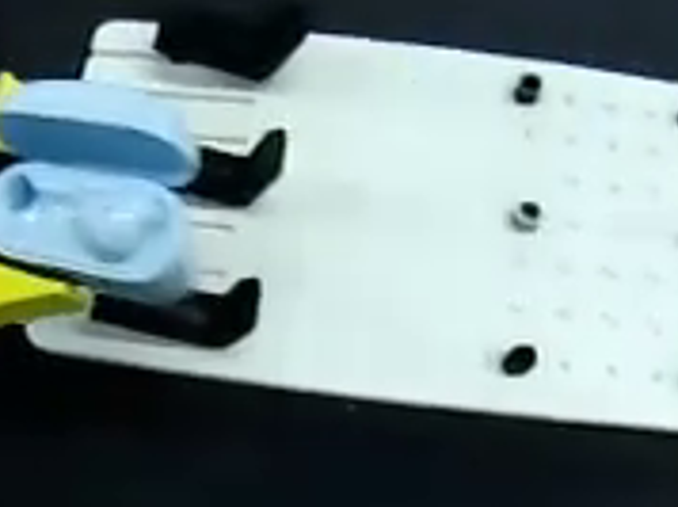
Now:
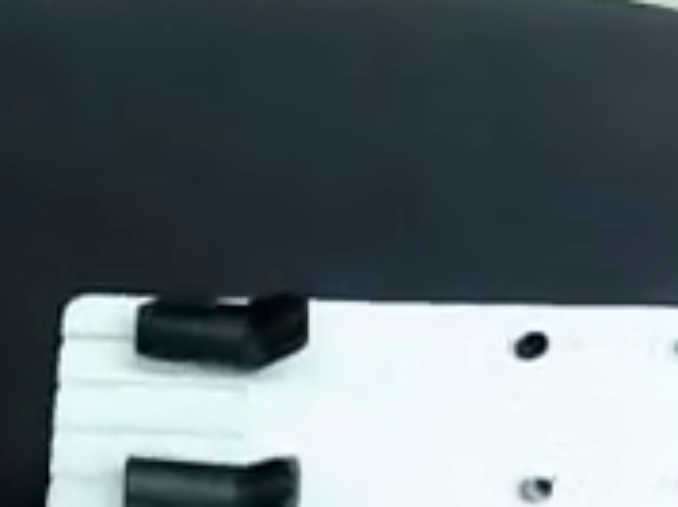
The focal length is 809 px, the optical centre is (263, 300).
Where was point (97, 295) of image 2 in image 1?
[126, 21]
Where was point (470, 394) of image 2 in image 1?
[466, 124]
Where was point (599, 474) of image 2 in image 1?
[590, 218]
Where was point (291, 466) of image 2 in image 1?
[279, 138]
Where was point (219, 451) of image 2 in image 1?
[222, 146]
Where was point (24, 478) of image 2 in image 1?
hidden
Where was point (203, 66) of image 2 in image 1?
out of view
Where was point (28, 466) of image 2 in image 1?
hidden
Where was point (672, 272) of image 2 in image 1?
out of view
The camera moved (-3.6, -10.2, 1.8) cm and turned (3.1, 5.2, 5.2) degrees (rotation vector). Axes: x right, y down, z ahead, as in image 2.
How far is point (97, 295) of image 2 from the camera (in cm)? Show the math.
In image 1: (126, 21)
Lens distortion: too large to triangulate
Estimated depth ≈ 34.5 cm
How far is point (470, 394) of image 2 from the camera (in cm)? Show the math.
In image 1: (466, 124)
Lens distortion: too large to triangulate
Estimated depth ≈ 32.5 cm
